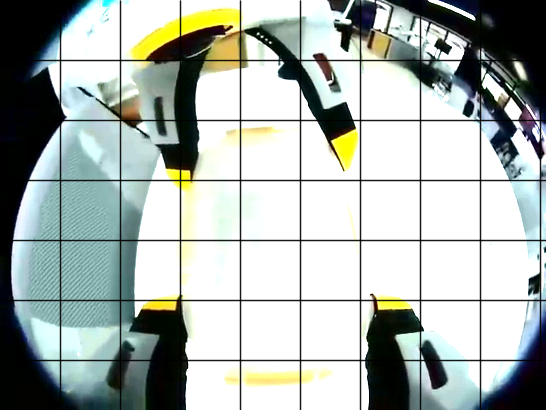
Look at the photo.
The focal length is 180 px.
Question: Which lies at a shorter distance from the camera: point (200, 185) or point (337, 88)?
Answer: point (337, 88)

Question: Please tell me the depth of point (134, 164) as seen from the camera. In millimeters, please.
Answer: around 197 mm

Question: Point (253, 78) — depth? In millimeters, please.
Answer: around 316 mm

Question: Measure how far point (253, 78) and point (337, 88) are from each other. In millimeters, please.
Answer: around 337 mm

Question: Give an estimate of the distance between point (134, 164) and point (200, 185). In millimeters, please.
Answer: around 170 mm

